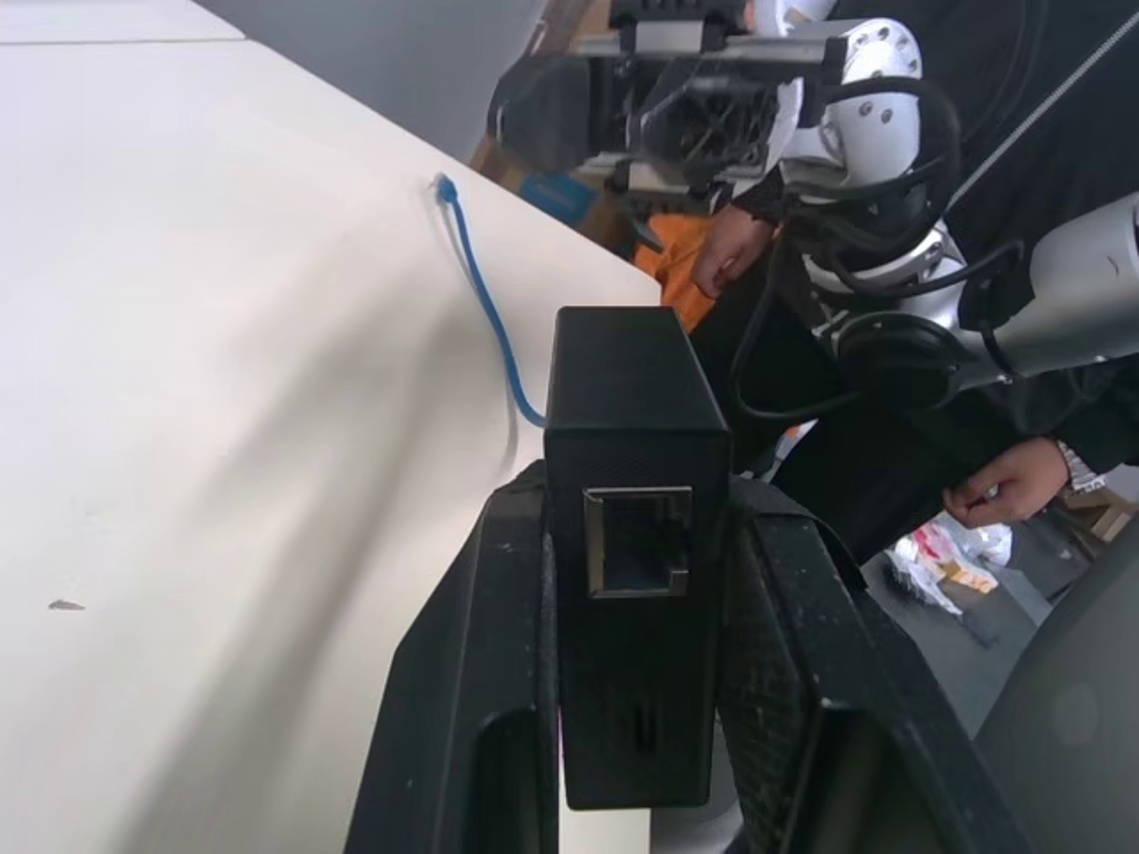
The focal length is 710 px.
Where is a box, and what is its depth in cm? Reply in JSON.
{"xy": [632, 534], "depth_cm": 7.9}
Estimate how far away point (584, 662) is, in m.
0.08
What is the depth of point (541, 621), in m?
0.07
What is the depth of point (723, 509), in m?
0.08
